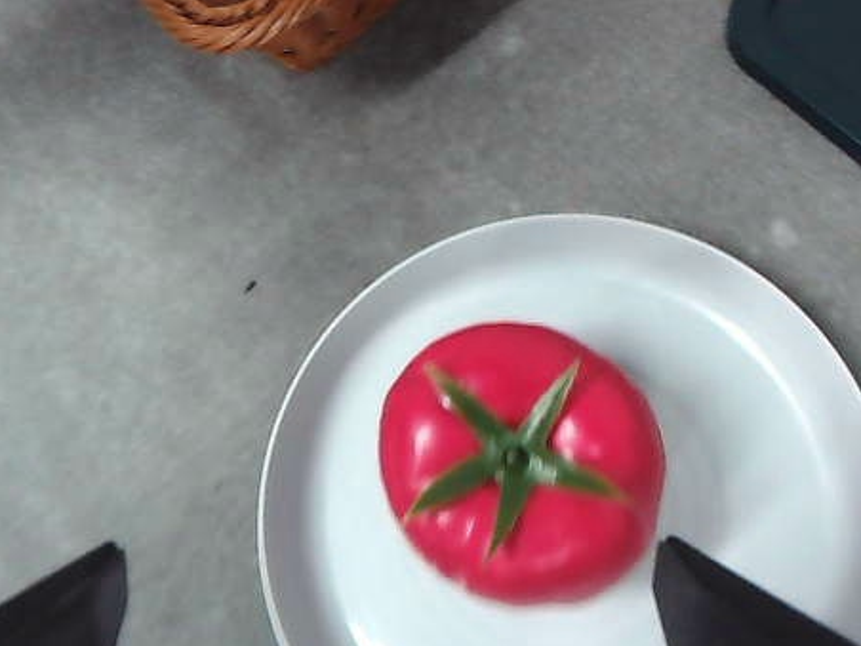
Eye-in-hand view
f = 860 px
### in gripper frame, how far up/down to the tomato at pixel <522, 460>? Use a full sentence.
In the gripper's frame, the vertical correction needed to align with the tomato at pixel <522, 460> is 3.0 cm down.

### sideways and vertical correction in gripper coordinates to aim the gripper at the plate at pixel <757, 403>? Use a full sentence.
The sideways and vertical offset from the gripper's axis to the plate at pixel <757, 403> is 11.0 cm right and 3.4 cm down.

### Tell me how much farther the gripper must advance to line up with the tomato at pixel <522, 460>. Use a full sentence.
The forward distance from the fingertips along the gripper's axis to the tomato at pixel <522, 460> is 8.9 cm.

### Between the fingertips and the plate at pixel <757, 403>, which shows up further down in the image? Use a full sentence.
The fingertips are further down in the image.

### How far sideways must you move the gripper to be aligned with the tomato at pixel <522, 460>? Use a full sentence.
With respect to the gripper tips, the lateral displacement of the tomato at pixel <522, 460> is 3.3 cm right.

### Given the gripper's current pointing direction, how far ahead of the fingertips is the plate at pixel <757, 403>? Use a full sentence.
The forward distance from the fingertips along the gripper's axis to the plate at pixel <757, 403> is 13.4 cm.

